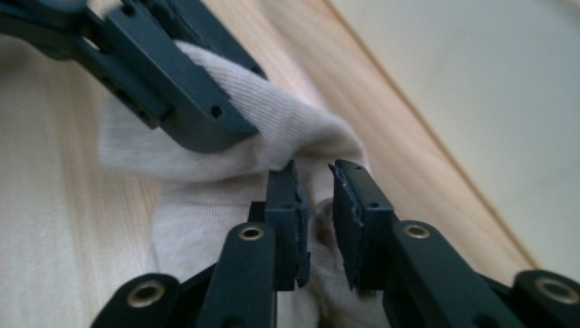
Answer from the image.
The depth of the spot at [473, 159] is 0.122 metres.
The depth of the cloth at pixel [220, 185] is 0.107 metres.
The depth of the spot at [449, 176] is 0.133 metres.
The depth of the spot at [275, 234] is 0.064 metres.
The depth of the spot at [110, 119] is 0.088 metres.
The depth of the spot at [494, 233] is 0.121 metres.
